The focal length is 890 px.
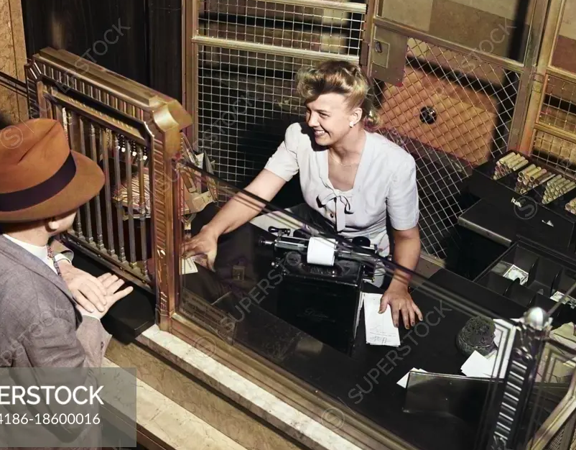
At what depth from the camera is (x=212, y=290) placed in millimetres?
2787

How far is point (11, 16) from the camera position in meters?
4.73

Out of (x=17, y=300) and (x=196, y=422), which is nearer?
(x=17, y=300)

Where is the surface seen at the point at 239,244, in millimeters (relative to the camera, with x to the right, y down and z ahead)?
(-152, 59, 2763)

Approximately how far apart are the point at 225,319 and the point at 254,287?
0.15 metres

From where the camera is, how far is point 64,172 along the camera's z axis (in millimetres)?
2362

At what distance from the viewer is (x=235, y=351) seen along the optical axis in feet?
9.16

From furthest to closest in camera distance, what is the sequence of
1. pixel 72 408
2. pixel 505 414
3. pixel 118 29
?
pixel 118 29 > pixel 72 408 > pixel 505 414

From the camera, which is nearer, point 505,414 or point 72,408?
point 505,414

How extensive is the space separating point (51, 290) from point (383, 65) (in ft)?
8.61

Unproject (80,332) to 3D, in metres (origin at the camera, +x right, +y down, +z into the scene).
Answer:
(-0.65, 0.33, 2.74)

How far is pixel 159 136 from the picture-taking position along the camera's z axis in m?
2.52

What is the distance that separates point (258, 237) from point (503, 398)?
887mm

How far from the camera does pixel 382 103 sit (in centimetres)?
533

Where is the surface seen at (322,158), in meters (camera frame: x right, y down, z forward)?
(0.13, -0.26, 3.43)

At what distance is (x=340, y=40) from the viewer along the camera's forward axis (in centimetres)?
589

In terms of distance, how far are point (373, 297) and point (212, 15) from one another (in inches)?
132

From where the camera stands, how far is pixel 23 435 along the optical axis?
268 cm

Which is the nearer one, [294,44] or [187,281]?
[187,281]

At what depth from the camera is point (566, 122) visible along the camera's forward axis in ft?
15.3

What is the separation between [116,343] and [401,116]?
290cm

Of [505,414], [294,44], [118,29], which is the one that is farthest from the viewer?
[294,44]

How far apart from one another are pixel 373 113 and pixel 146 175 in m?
0.99
